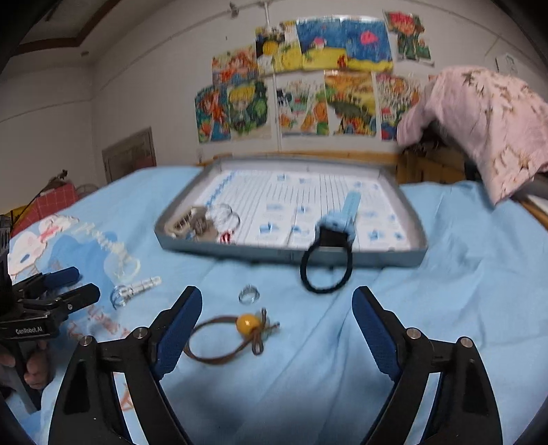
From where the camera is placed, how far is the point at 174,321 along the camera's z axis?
2.93 inches

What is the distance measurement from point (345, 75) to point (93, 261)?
4.030 feet

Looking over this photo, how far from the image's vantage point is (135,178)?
45.4 cm

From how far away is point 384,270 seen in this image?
0.675 feet

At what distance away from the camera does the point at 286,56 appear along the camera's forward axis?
0.92 metres

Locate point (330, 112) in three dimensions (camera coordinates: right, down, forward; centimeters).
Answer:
(29.3, -58.1, 98.6)

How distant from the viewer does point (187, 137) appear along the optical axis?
1.29m

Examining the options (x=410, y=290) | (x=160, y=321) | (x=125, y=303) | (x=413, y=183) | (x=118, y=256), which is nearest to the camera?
(x=160, y=321)

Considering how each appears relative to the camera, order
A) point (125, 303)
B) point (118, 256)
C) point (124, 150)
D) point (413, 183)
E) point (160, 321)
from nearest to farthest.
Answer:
point (160, 321)
point (125, 303)
point (118, 256)
point (413, 183)
point (124, 150)

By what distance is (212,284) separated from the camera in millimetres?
218

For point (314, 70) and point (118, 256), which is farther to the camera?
point (314, 70)

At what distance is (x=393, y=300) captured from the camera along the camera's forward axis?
15.4 cm

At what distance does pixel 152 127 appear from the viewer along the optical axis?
134.5cm

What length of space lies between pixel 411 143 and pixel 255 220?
826 mm

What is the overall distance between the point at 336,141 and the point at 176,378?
114.6cm

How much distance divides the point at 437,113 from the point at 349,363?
2.038 ft

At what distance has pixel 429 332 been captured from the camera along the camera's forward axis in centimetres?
11.2

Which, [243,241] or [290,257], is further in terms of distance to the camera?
[243,241]

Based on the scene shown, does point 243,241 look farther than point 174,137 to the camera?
No

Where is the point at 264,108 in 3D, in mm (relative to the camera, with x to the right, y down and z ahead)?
(-51, -643, 1079)

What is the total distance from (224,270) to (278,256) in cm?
6.6

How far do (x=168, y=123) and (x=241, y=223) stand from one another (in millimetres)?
1427

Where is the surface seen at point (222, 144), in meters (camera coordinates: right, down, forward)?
(-0.320, -0.486, 1.242)
